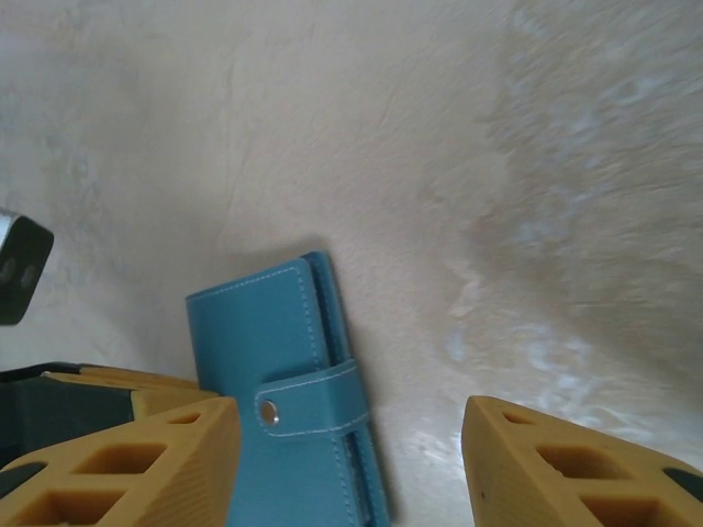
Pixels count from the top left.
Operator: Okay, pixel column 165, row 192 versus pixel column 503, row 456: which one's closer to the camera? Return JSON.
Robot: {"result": "pixel column 503, row 456"}
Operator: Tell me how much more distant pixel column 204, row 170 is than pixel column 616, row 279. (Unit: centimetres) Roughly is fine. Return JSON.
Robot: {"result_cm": 10}
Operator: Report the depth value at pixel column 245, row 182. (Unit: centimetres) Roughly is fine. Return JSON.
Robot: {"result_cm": 19}
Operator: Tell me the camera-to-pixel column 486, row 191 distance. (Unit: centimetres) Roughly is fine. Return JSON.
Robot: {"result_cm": 13}
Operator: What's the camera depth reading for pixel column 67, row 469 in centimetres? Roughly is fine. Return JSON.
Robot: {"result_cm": 6}
